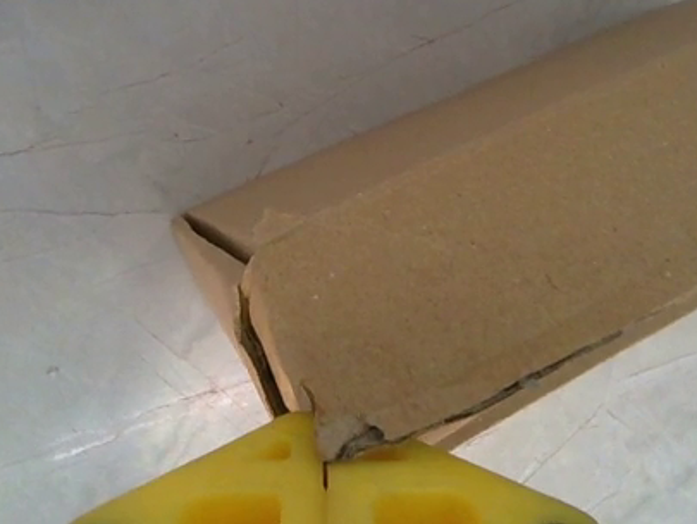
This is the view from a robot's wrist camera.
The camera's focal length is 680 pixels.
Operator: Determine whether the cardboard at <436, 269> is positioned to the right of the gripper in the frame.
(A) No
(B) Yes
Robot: B
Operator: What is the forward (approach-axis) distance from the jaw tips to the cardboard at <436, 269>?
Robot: 0.006 m.
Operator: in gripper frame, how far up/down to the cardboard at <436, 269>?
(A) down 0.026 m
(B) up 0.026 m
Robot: B
